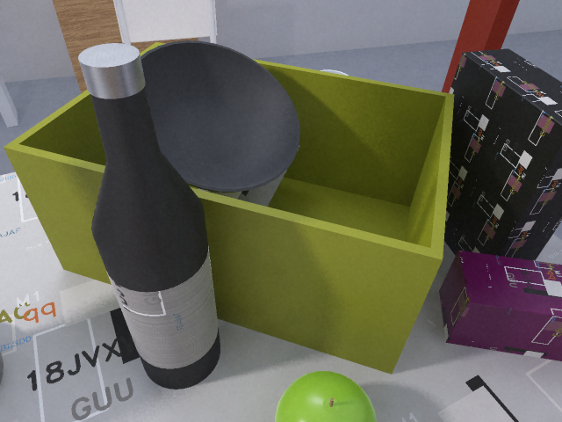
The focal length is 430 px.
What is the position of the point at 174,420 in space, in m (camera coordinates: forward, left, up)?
(0.376, 0.094, -0.185)

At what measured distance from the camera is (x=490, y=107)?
1.418 feet

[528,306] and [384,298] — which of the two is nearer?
[384,298]

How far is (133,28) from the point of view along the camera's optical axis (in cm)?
184.4

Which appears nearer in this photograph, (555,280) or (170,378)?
(170,378)

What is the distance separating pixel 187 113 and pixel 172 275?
233 millimetres

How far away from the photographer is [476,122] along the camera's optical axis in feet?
1.50

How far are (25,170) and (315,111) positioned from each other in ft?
1.08

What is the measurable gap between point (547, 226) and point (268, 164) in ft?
0.97

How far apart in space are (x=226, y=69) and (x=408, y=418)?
15.88 inches

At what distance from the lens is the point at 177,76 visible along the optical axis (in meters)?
0.47

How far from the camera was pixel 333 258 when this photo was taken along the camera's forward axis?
334 mm

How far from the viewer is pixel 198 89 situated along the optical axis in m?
0.48

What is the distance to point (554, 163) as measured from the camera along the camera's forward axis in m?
0.37

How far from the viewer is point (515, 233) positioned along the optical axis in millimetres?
432

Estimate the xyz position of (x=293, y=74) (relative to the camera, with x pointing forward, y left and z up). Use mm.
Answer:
(518, -15, 166)

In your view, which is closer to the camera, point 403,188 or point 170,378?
point 170,378
